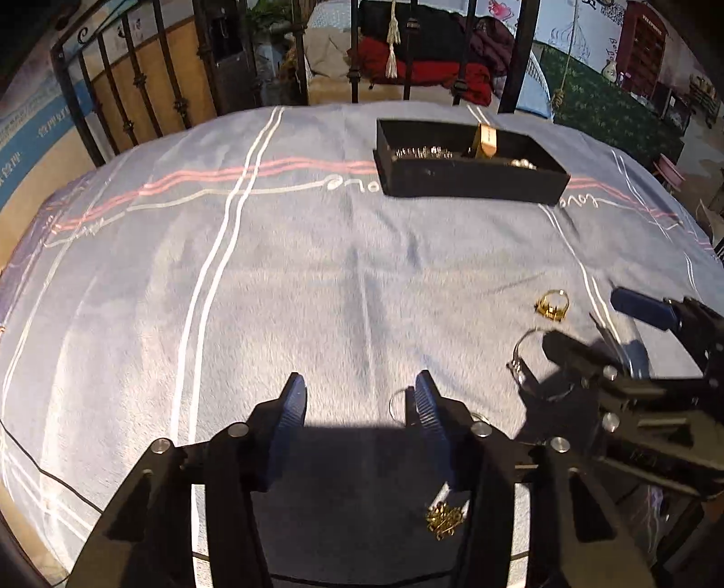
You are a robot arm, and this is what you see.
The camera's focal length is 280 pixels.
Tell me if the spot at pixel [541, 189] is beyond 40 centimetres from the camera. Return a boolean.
false
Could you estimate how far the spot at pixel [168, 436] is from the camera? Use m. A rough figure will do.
The spot at pixel [168, 436] sits about 0.12 metres away.
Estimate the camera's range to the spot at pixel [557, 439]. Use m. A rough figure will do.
Its depth is about 0.06 metres.
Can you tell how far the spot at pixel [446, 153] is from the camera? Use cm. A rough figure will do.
28 centimetres, roughly.
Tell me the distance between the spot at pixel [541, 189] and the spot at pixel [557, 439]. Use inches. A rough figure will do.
Around 10 inches.
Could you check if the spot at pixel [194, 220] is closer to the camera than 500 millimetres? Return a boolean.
true
